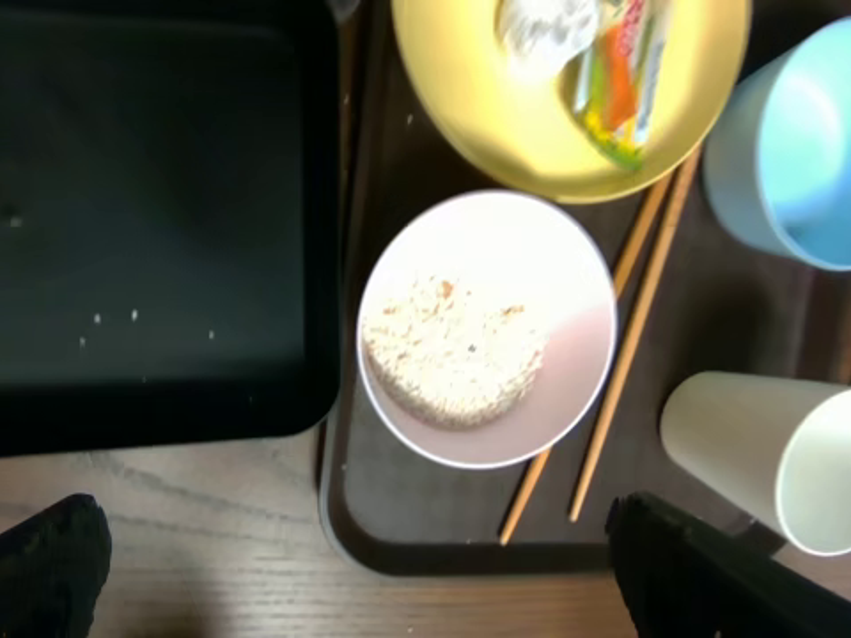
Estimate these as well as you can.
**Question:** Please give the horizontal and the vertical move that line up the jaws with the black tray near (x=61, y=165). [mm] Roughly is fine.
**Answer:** 124 millimeters left; 25 millimeters up

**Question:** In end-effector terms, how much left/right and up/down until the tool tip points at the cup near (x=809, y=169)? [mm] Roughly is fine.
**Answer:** 257 millimeters right; 7 millimeters up

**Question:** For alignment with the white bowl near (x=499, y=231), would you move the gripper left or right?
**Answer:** right

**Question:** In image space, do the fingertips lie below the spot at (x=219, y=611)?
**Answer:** no

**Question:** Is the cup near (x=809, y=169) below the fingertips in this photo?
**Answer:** no

